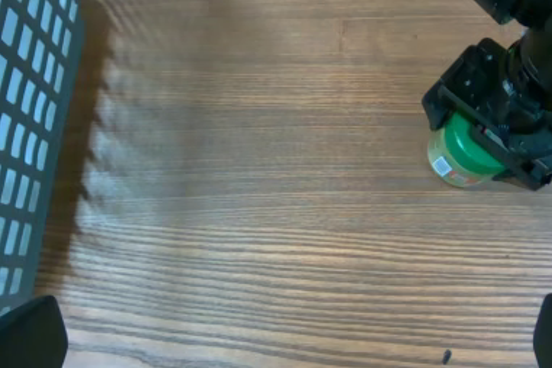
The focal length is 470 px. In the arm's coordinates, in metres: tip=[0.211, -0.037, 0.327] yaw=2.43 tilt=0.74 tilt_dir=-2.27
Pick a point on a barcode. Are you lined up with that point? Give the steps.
Barcode: pixel (441, 167)
Spot straight below the gripper: (302, 298)
Error right in the picture ≈ 0.125 m
Error up in the picture ≈ 0.116 m
Picture right, in the arm's axes = (cos(yaw), sin(yaw)) = (cos(2.43), sin(2.43)) = (-0.757, 0.653)
Picture up, in the arm's axes = (-sin(yaw), cos(yaw)) = (-0.653, -0.757)
Move = error right × picture right + error up × picture up = 0.125 × (-0.757, 0.653) + 0.116 × (-0.653, -0.757) = (-0.170, -0.006) m
New position = tip + move = (0.211, -0.037) + (-0.170, -0.006) = (0.041, -0.043) m
Distance to move = √((-0.170)² + (-0.006)²) = 0.170 m
Lined up (within 0.02 m)? 0.170 ≥ 0.02, so no
